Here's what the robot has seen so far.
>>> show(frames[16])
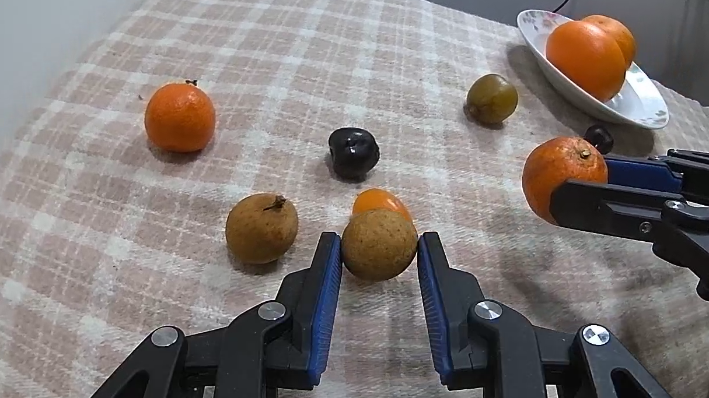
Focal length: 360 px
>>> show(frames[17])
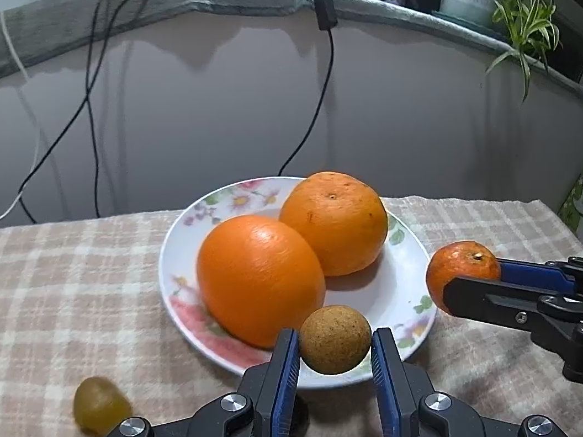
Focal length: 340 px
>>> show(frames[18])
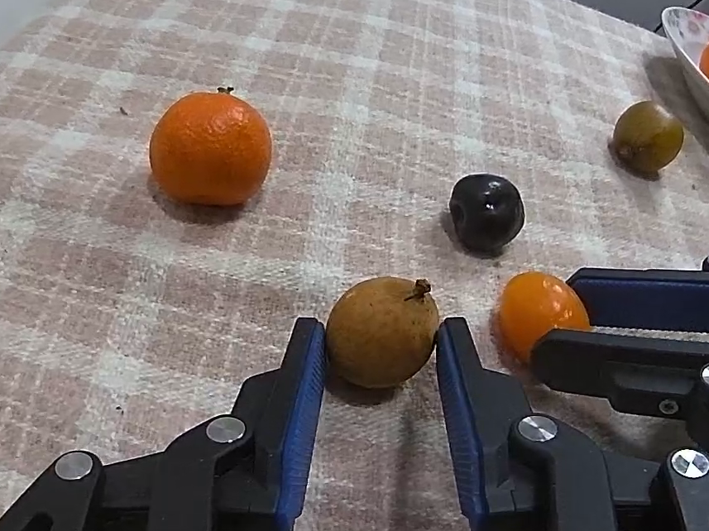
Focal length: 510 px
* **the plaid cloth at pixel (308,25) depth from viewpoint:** 23.1 centimetres
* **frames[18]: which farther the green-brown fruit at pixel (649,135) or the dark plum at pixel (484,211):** The green-brown fruit
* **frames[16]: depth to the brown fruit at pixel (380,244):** 11.0 centimetres
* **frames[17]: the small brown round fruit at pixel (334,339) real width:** 2.4 centimetres
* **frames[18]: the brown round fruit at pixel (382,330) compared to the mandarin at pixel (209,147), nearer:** The brown round fruit
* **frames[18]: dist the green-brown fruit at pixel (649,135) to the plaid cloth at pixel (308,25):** 16.6 centimetres
